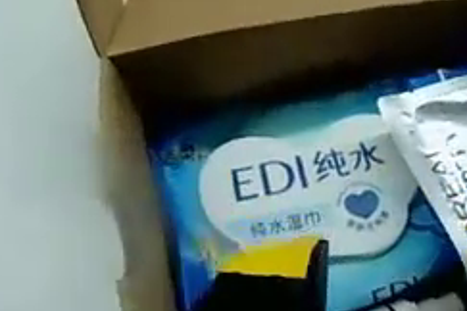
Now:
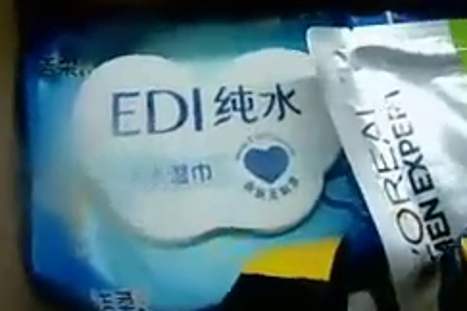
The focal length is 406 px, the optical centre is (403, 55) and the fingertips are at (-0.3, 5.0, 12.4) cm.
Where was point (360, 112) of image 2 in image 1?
[428, 155]
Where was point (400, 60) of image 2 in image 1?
[454, 109]
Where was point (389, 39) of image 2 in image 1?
[443, 94]
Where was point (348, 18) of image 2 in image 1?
[408, 81]
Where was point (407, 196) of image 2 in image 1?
out of view
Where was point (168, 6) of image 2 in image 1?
[261, 95]
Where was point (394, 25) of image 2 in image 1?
[446, 81]
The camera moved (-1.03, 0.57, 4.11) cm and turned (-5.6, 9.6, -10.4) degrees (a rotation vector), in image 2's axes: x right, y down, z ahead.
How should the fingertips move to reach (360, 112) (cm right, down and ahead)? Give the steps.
Same point in image 1: (428, 155)
Lens distortion: too large to triangulate
Estimated depth ≈ 13.4 cm
Right of the camera = (x - centre x) * depth / focal length = (360 - 403) * 13.4 / 406 = -1.4 cm
Down from the camera = (y - centre y) * depth / focal length = (112 - 55) * 13.4 / 406 = 1.9 cm
From the fingertips = (right, down, depth) - fingertips = (-1.4, 1.9, 13.4) - (-0.3, 5.0, 12.4) = (-1.1, -3.1, 1.0) cm
Between the fingers? no
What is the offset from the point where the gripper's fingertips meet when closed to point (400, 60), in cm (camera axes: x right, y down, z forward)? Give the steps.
Same point in image 1: (454, 109)
Lens distortion: small
With the camera's turn undone = (454, 109) rotated by (5.6, -9.6, 10.4) degrees = (379, 71)
Parallax in x = 379 - 400 = -21 px
Pixels from centre = 379 - 403 = -24 px
Depth = (focal length * move right - pixels from centre * move ahead) / parallax = (406 * (-1.03) - (-24) * 4.11) / (-21) = (-418.18 - (-98.64)) / (-21) = -319.54 / (-21) = 15.2 cm
Right of the camera = (x - centre x) * depth / focal length = (400 - 403) * 15.2 / 406 = -0.1 cm
Down from the camera = (y - centre y) * depth / focal length = (60 - 55) * 15.2 / 406 = 0.2 cm
From the fingertips = (right, down, depth) - fingertips = (-0.1, 0.2, 15.2) - (-0.3, 5.0, 12.4) = (0.2, -4.8, 2.8) cm
Between the fingers? no
